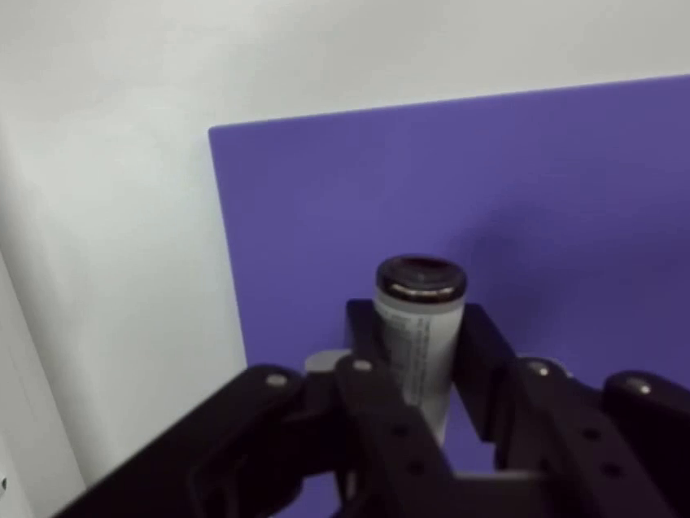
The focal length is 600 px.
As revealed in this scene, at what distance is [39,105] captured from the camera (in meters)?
0.237

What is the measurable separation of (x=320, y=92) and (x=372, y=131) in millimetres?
24

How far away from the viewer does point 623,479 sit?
0.291 ft

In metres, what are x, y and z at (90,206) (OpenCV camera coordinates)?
(-0.108, -0.022, 0.249)

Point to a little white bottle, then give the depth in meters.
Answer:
(421, 336), 0.154 meters

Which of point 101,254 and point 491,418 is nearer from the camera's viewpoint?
point 491,418

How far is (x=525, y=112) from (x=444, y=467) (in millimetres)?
161

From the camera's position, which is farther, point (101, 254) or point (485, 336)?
point (101, 254)

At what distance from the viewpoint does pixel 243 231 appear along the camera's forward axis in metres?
0.244

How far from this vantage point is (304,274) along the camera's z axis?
0.809 ft

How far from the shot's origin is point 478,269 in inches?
9.36

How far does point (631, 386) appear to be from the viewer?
123 millimetres

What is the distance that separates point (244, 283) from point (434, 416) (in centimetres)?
11.4

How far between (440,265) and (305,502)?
0.558 feet

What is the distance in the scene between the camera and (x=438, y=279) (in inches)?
6.15

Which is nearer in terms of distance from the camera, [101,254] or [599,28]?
[599,28]

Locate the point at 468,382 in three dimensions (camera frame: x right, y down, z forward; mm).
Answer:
(33, 33, 161)

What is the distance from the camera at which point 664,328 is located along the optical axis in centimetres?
23.7
